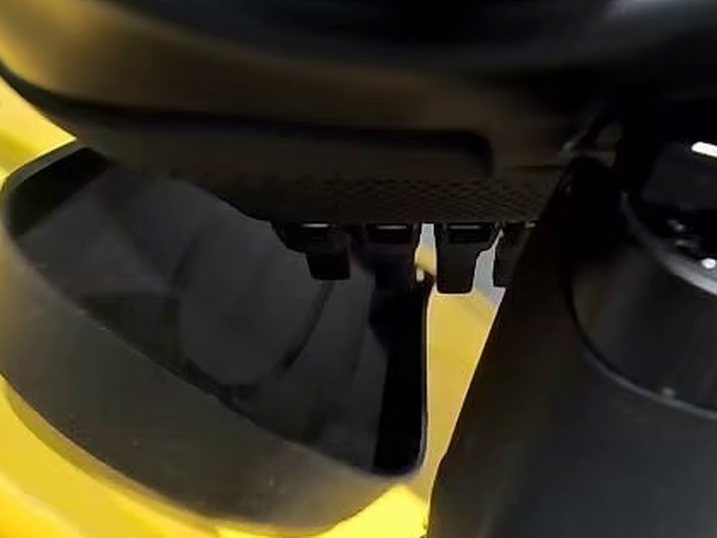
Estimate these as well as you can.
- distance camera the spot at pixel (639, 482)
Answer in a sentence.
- The distance between the lens and the spot at pixel (639, 482) is 0.056 m.
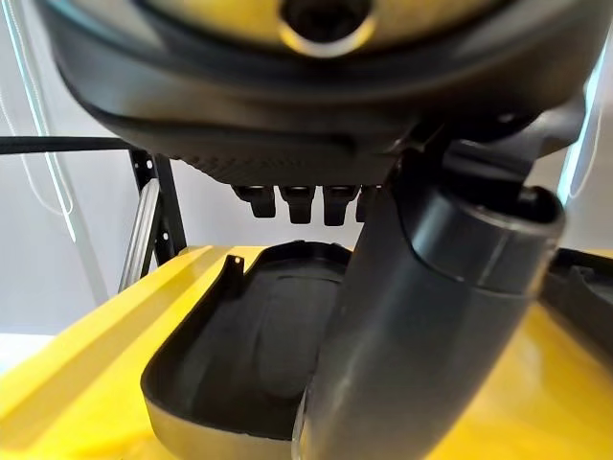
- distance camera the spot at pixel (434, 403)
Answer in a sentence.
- The distance between the lens and the spot at pixel (434, 403) is 0.067 m.
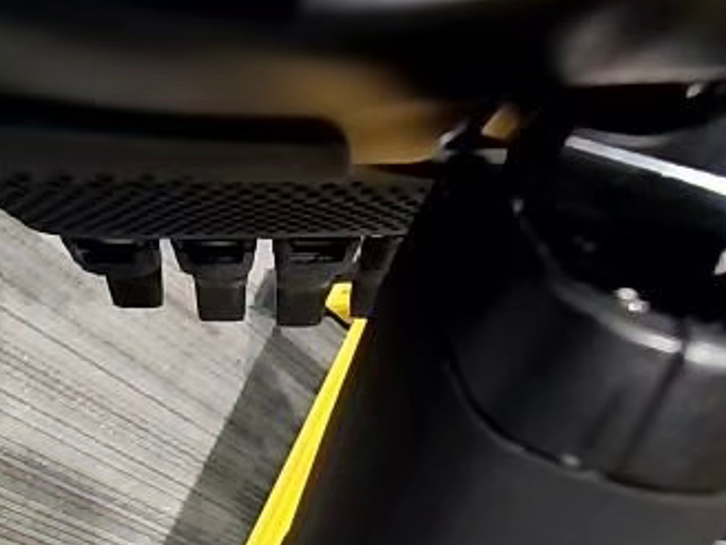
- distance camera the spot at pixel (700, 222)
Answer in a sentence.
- The distance between the lens and the spot at pixel (700, 222) is 0.067 m.
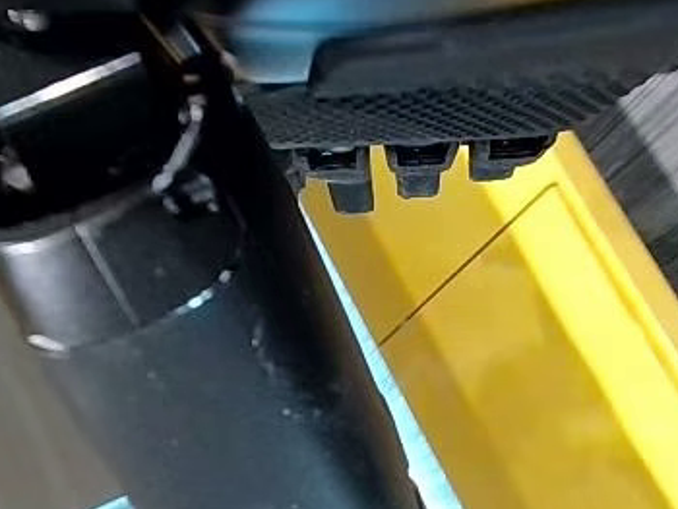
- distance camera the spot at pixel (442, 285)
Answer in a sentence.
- The distance between the lens and the spot at pixel (442, 285) is 0.791 m.
